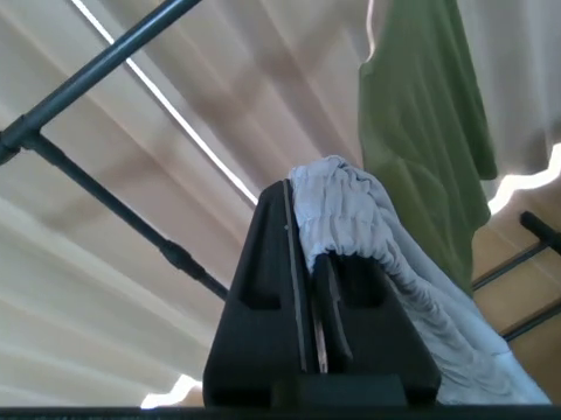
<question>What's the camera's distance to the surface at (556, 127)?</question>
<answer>Roughly 105.0 cm from the viewpoint.</answer>
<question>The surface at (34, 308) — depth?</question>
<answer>91.3 cm, roughly.</answer>
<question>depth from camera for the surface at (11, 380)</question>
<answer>Roughly 106.5 cm.</answer>
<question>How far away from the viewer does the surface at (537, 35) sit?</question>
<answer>I'd say 84.4 cm.</answer>
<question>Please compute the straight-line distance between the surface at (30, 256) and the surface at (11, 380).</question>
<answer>Approximately 52.3 cm.</answer>
